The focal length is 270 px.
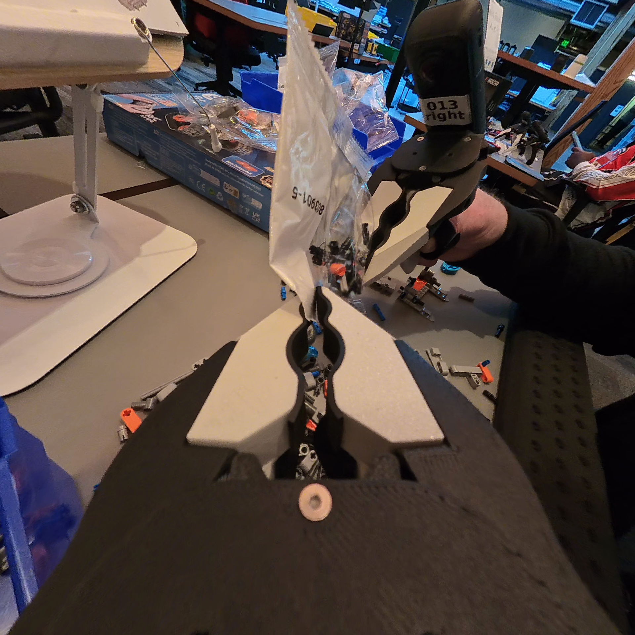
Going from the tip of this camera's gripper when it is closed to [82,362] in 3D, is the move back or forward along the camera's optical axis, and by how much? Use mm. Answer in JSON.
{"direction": "forward", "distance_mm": 54}

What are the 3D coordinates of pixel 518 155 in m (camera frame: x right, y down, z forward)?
(1.095, -0.886, 1.455)

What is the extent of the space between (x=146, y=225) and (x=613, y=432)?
1.814 ft

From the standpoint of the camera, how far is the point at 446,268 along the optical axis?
1.382ft

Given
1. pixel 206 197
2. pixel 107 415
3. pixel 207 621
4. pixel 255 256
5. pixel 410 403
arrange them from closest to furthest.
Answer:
pixel 207 621 → pixel 410 403 → pixel 107 415 → pixel 255 256 → pixel 206 197

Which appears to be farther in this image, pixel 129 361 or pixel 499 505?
pixel 129 361

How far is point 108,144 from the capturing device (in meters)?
0.411

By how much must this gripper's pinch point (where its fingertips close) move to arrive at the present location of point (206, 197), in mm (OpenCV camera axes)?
(-160, -158, 232)

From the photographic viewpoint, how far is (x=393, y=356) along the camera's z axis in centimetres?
8.9

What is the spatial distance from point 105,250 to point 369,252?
0.264 meters

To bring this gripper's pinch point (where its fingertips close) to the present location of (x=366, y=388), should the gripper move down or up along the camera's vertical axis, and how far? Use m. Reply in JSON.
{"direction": "down", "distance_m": 0.036}

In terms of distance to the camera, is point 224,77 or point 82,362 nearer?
point 82,362

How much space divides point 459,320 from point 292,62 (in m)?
0.345

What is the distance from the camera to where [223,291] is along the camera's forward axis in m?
0.287

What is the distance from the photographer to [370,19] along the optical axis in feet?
7.933

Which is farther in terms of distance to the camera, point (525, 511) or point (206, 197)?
point (206, 197)

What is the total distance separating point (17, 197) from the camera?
29.6 centimetres

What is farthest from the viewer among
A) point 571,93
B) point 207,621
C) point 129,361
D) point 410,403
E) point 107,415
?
point 571,93

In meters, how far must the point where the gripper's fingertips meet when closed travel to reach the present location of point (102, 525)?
0.122

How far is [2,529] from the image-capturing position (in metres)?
0.074

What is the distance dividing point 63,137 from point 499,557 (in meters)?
0.612

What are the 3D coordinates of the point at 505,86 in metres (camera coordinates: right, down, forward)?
(0.891, -1.098, 1.264)

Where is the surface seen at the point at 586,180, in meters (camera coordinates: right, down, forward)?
(1.405, -0.717, 1.391)

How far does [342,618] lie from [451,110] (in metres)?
0.292

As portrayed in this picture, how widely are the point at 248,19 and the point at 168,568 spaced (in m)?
2.447

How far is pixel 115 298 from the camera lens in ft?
0.802

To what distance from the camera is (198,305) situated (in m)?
0.267
